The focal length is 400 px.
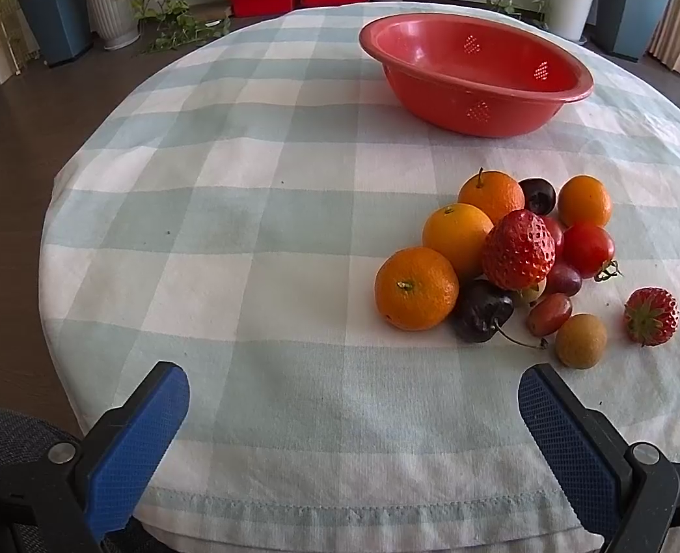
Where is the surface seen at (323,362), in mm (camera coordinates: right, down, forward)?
(-8, 40, 184)

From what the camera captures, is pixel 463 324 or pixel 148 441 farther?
pixel 463 324

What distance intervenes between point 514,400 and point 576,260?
3.50 inches

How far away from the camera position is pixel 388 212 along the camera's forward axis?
24.2 cm

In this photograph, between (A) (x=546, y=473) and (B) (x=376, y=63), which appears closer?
(A) (x=546, y=473)

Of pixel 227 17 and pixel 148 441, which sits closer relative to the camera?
pixel 148 441

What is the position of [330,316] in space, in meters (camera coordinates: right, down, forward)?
(-0.005, 0.020, 0.199)

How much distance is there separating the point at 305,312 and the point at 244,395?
5.2 centimetres

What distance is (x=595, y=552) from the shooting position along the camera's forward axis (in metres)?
0.116

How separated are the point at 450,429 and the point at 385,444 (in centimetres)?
2.9

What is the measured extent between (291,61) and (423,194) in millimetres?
240

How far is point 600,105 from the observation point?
0.332 meters

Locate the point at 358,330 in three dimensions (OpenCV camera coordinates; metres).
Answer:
(0.009, 0.026, 0.194)

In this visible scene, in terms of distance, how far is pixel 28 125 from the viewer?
1.360m

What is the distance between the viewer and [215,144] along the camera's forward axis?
290 millimetres

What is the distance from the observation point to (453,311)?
0.196 metres

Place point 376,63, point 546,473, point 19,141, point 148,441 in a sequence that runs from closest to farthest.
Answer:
point 148,441 < point 546,473 < point 376,63 < point 19,141

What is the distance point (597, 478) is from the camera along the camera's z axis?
62mm

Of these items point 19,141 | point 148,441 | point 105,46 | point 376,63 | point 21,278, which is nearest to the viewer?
point 148,441

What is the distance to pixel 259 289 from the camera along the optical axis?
0.210 m

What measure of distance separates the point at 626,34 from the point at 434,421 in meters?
2.425

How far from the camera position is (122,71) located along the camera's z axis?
1.534m

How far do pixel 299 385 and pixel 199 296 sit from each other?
2.96 inches
